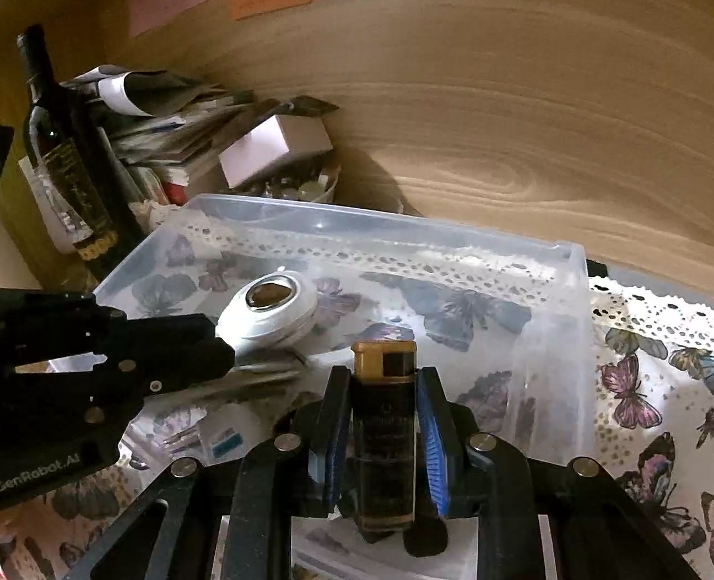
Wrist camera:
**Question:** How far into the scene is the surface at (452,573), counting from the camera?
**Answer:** Estimated at 10.8 centimeters.

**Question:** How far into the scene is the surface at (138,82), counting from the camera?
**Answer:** Estimated at 20.8 centimeters.

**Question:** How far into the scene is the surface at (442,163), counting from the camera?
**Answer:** Estimated at 26.8 centimeters.

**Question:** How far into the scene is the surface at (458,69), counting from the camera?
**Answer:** Estimated at 20.6 centimeters.

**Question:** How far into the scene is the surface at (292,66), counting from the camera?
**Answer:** Estimated at 25.4 centimeters.

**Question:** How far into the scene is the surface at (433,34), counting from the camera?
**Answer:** Estimated at 19.4 centimeters.

